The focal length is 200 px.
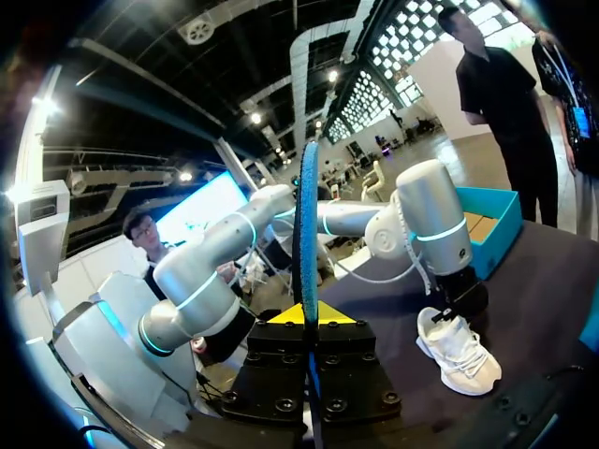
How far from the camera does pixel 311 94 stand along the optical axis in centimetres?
630.4

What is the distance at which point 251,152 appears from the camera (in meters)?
7.213

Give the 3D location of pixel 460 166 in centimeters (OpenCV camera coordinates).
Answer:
(291.7, -125.1, 296.2)

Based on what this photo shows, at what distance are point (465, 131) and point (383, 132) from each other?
11.817 ft

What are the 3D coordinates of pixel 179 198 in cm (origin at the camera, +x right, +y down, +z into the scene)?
(-444.8, -104.0, 542.1)

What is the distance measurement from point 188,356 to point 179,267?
0.354 meters

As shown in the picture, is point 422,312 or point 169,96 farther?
point 169,96

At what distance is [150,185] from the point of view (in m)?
4.485

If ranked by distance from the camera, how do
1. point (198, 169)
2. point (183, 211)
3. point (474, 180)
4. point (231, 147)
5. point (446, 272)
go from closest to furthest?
point (446, 272)
point (183, 211)
point (474, 180)
point (198, 169)
point (231, 147)

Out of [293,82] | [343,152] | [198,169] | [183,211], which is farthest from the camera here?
[343,152]

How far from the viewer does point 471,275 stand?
0.271 m

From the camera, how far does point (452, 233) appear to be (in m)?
0.253

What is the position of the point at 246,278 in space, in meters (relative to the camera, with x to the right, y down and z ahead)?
(-1.480, 1.080, 4.144)

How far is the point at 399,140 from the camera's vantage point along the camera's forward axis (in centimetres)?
682.7

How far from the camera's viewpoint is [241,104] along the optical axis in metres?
5.067

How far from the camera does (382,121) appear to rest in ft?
21.888

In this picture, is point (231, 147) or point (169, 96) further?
point (231, 147)

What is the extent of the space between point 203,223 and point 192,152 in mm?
5626

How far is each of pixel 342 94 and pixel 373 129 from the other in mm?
2036

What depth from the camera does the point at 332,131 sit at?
7.194m

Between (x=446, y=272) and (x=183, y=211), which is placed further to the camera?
(x=183, y=211)

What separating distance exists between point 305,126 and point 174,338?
8179 mm

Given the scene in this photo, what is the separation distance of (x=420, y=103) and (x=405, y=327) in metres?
7.591
